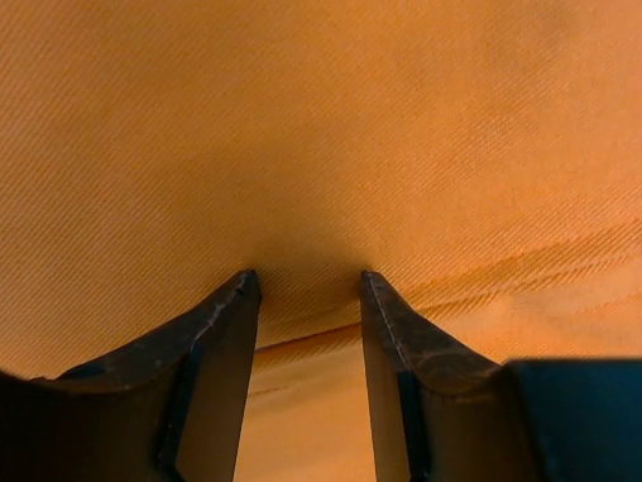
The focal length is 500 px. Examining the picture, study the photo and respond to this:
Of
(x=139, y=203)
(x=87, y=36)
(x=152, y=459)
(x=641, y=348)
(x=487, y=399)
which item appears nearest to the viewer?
(x=487, y=399)

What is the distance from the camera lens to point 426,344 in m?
0.089

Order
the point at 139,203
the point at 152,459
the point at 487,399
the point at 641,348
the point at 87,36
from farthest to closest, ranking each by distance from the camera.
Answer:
the point at 641,348
the point at 139,203
the point at 87,36
the point at 152,459
the point at 487,399

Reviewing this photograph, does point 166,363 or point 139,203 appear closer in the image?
point 166,363

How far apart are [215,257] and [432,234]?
0.209 ft

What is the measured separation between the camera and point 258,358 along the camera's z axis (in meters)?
0.158

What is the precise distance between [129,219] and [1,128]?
0.038 metres

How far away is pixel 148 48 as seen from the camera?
11.6cm

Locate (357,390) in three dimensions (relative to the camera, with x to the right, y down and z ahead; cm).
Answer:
(1.2, 5.1, 17.0)

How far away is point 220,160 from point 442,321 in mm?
86

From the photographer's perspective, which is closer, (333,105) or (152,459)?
(152,459)

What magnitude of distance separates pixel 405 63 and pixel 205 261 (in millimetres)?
77

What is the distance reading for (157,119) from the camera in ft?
0.409

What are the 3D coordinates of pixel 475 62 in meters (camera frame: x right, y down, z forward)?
(0.039, -0.045, 0.124)

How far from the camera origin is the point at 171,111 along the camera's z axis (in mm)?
124

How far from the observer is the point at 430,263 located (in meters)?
0.150

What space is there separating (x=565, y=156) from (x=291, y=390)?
0.364ft

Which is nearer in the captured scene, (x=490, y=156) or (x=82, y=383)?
(x=82, y=383)

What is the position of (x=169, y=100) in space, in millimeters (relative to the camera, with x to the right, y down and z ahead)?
(-38, -35, 122)

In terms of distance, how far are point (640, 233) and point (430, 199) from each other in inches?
2.72

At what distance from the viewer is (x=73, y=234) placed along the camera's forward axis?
0.137m

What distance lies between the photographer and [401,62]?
0.121 metres

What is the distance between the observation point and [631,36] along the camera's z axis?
4.79 inches
